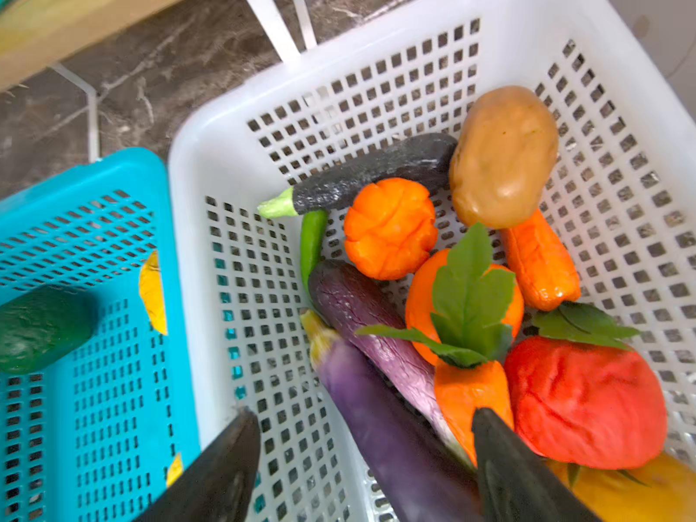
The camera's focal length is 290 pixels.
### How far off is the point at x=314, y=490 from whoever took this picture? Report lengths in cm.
19cm

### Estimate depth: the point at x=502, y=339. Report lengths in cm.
13cm

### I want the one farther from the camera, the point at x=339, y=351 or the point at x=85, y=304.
The point at x=85, y=304

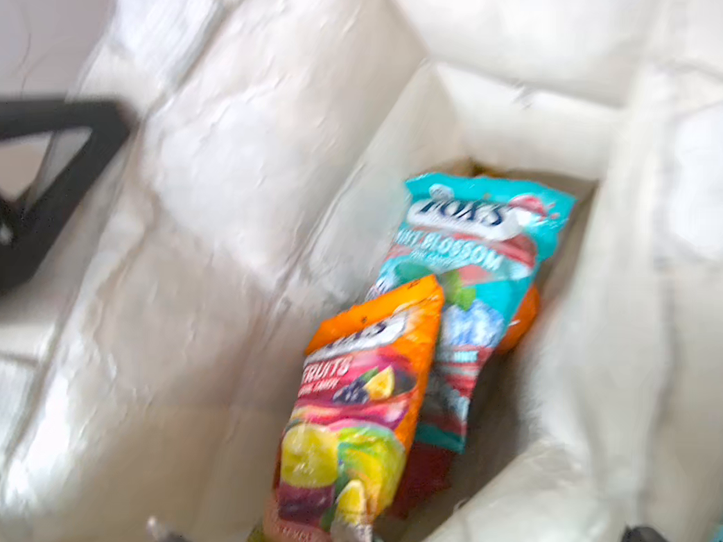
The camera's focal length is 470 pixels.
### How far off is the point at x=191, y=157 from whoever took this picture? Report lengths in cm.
24cm

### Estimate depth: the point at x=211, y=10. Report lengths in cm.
20cm

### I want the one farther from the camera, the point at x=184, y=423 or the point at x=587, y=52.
The point at x=184, y=423

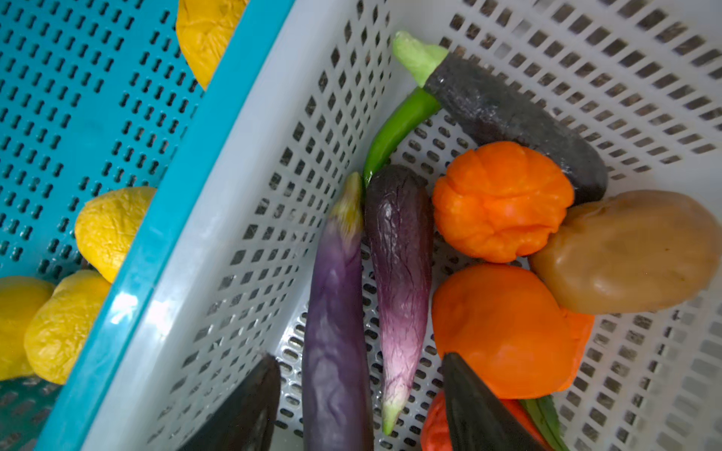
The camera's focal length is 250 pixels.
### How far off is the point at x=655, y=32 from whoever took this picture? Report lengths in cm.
11cm

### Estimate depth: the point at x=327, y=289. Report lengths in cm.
15cm

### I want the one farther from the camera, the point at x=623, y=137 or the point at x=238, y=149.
The point at x=623, y=137

